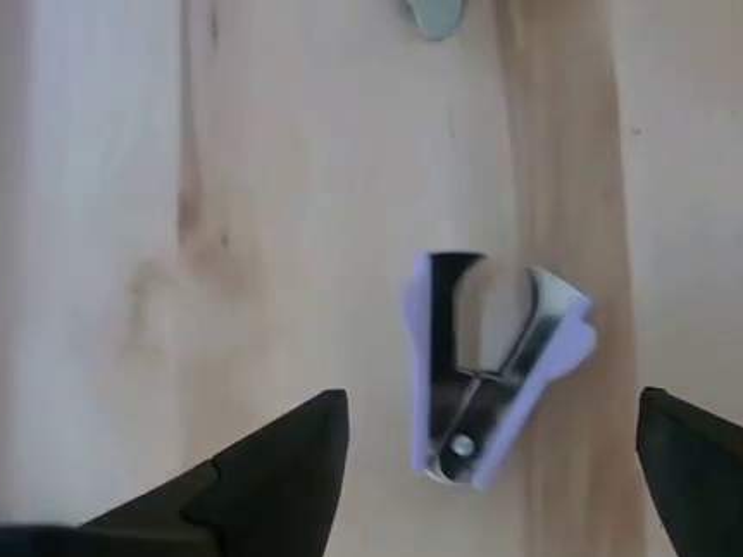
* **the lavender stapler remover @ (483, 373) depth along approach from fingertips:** 2.8 cm
